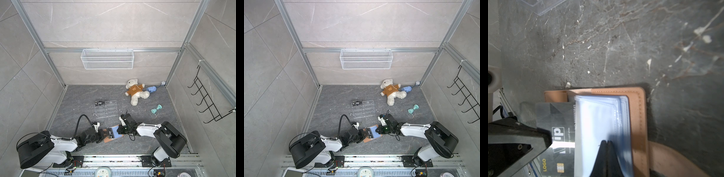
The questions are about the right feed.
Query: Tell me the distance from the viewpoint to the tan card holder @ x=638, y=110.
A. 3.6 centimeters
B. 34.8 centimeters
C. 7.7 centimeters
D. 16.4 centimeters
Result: C.
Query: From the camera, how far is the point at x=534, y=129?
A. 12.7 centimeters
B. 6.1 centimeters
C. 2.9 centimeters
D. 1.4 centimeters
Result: A.
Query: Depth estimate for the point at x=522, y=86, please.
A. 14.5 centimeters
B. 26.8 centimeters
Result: B.
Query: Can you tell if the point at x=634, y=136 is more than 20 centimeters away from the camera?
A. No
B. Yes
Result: A.
